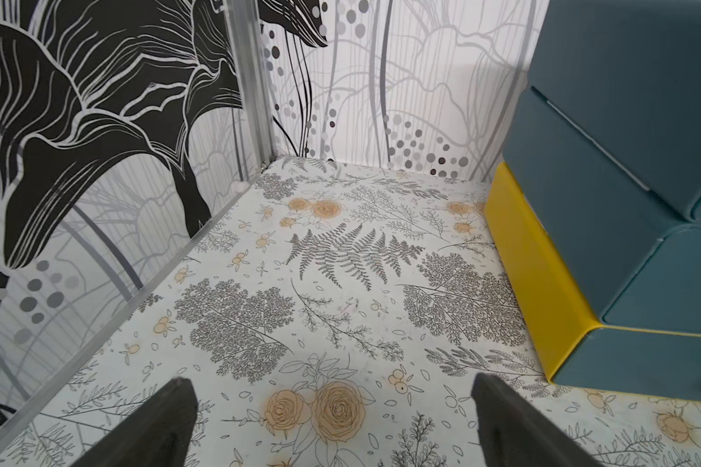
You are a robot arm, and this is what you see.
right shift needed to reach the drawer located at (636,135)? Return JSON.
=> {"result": true}
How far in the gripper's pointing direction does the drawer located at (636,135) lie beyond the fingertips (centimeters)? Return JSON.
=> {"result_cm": 10.4}
